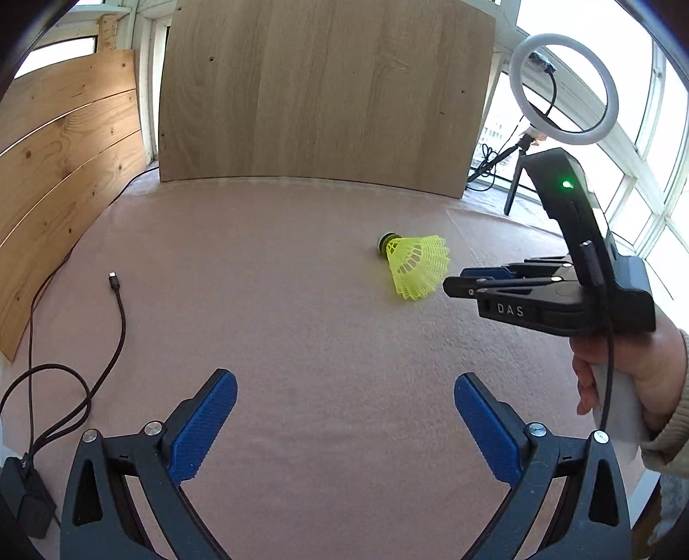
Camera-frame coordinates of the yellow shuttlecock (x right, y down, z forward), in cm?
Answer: (6.6, -2.8, 22.9)
